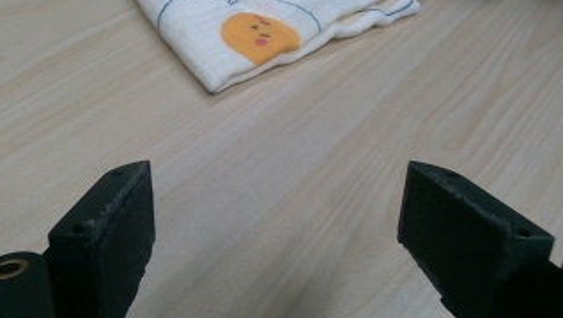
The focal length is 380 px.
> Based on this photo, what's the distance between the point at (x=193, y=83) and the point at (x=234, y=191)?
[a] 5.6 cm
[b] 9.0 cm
a
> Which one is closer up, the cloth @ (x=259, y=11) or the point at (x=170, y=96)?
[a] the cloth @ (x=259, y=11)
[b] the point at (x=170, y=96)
b
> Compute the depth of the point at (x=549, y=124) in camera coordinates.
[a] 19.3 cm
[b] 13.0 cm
a
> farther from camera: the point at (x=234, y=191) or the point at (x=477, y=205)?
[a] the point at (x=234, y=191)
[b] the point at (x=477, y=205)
a
